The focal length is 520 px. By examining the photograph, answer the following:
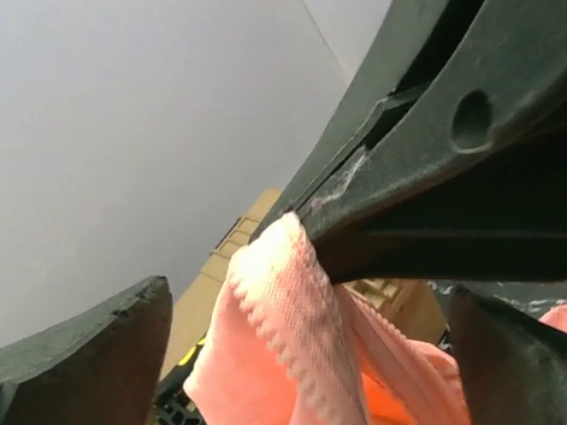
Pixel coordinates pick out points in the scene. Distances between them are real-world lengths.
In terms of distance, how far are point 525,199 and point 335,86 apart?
95.2 centimetres

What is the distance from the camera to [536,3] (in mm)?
62

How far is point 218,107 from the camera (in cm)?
83.3

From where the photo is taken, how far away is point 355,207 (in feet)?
0.330

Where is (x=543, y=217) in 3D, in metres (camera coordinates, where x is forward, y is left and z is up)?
(0.101, -0.052, -0.001)

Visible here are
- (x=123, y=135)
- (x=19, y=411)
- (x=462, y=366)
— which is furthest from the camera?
(x=123, y=135)

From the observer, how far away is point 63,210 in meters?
0.679

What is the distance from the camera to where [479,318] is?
0.119 m

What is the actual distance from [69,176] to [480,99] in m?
0.678

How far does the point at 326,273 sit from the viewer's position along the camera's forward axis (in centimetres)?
11.8

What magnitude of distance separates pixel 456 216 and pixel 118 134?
67.7 centimetres

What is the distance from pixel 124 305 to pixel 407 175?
71 millimetres

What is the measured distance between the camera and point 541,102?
6.3 centimetres

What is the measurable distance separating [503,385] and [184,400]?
444 millimetres

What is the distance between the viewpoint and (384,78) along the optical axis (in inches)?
3.79

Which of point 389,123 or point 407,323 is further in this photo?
point 407,323

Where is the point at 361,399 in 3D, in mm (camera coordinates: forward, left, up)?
(112, -17, -41)

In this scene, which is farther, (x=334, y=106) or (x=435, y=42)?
(x=334, y=106)

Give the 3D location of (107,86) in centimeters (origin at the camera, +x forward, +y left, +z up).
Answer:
(70.6, 23.0, 16.7)

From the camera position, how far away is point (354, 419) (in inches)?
4.26

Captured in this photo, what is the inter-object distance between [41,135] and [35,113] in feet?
0.086

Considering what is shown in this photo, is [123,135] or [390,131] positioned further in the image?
[123,135]

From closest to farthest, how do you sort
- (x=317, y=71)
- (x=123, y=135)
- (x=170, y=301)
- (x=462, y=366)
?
(x=462, y=366) < (x=170, y=301) < (x=123, y=135) < (x=317, y=71)
